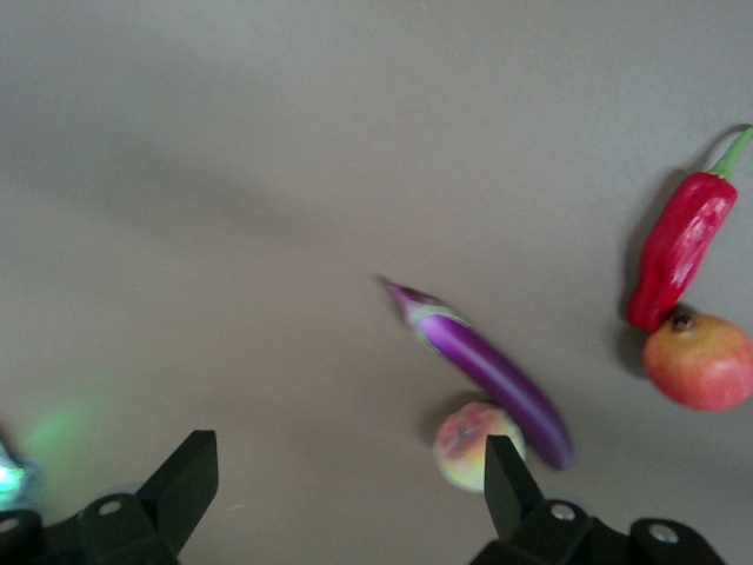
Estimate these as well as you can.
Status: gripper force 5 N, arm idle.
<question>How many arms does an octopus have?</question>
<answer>Eight arms</answer>
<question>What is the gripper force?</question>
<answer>5 N</answer>
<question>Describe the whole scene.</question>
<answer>A purple eggplant, a red chili pepper and two round reddish fruits lie on a plain grey surface. Black gripper fingers reach in from the bottom, and a green light glows at the lower left.</answer>
<question>how much left or right till im lined up with the eggplant at pixel column 487, row 370</question>
<answer>Maybe 10.2 centimetres to the right.</answer>
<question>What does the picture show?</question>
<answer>It shows a few fruits and vegetables on a plain grey surface, with black gripper fingers at the bottom edge.</answer>
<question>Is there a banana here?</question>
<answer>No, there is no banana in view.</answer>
<question>How far is the fingertip position from the peach at pixel column 467, row 446?</question>
<answer>roughly 27.3 centimetres</answer>
